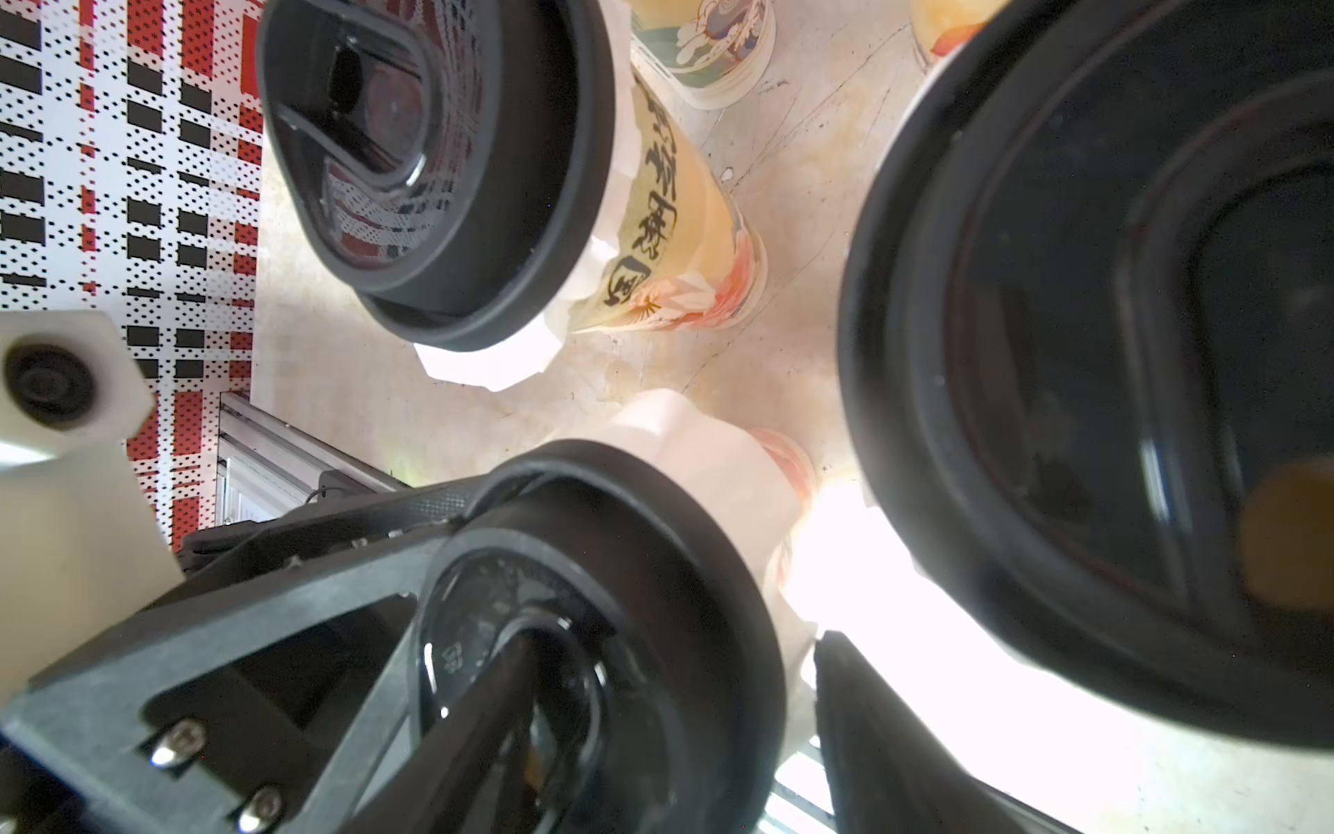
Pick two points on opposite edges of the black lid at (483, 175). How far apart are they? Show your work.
True size ≈ 6.4 cm
Endpoints: (285, 175), (606, 175)
Size in the image = 606 − 285 = 321 px
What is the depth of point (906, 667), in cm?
22.5
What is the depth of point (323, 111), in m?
0.090
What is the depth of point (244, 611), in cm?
9.6
